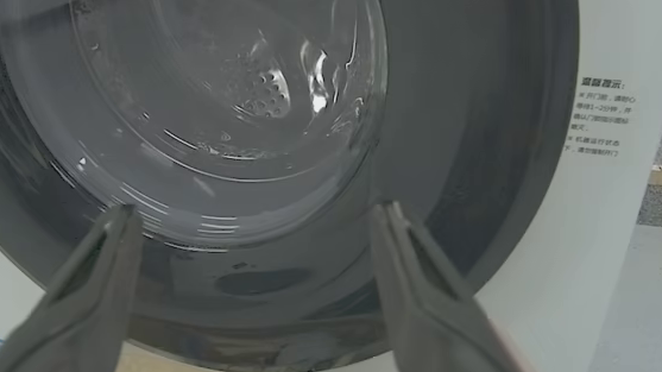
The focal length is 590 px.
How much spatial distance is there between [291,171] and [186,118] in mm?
95

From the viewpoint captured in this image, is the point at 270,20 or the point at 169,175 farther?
the point at 169,175

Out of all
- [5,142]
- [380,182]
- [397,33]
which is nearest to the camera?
[397,33]

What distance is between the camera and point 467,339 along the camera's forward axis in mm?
79

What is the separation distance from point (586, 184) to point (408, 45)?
0.144m

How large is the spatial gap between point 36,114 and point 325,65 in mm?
251

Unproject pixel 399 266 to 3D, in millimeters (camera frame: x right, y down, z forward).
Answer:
(10, 12, 94)

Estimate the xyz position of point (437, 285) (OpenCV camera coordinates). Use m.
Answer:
(0.015, 0.014, 0.091)

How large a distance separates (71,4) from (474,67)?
11.87 inches

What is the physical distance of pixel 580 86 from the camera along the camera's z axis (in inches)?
13.97

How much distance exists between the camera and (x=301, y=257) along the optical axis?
0.432 metres

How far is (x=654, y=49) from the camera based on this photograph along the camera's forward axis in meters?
0.338

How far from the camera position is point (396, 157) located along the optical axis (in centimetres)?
37.9

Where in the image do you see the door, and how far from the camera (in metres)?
(484, 8), 0.309 metres

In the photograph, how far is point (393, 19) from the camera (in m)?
0.340

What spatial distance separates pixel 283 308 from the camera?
0.439m

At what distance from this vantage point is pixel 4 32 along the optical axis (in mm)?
431

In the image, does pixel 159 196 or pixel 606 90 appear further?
pixel 159 196
